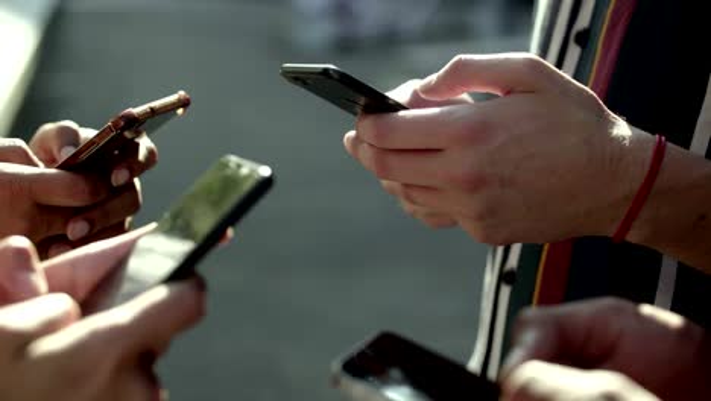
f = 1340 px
Query: Need the red string bracelet seen at <641, 190>'s length. Reply in plain English.
Result: About 6.4cm.
Query: Range to the red string bracelet seen at <641, 190>? Reply in plain English.
Result: About 75.2cm from the camera.
Query: distance from camera to the smartphone seen at <186, 231>? Reply in plain English.
Result: Depth: 63.0cm.
